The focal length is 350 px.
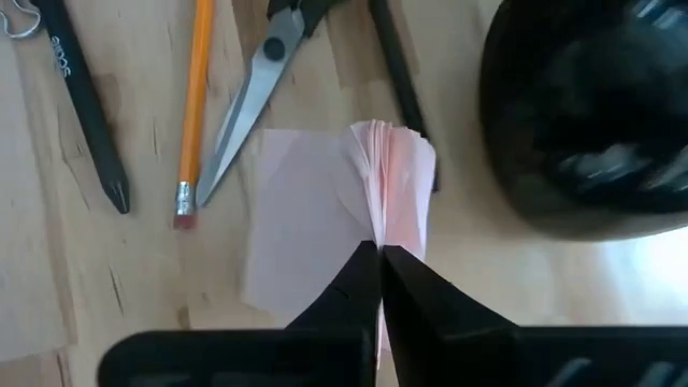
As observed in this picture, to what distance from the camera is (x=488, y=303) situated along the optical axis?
168mm

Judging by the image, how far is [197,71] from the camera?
0.521 ft

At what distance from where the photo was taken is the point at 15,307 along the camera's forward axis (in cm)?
13.9

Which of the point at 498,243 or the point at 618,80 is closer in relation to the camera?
the point at 618,80

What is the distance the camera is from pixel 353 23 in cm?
17.7

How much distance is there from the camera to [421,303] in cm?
6.6

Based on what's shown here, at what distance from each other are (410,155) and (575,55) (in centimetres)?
6.8

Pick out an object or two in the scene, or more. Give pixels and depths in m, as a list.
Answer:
- black pen [91, 119]: 0.146 m
- pencil [195, 108]: 0.157 m
- orange-handled scissors [259, 86]: 0.163 m

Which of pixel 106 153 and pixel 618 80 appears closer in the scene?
pixel 618 80

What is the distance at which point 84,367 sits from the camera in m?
0.14

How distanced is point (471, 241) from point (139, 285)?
0.15 meters

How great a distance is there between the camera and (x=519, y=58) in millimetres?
130

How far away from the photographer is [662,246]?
0.19 meters

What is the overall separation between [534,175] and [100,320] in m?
0.19

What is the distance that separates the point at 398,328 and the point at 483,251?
105 mm

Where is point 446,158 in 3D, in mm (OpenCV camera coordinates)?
(48, -18, 174)

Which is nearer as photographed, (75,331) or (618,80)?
(618,80)

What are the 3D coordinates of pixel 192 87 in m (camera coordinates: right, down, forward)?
(-0.072, -0.048, 0.158)
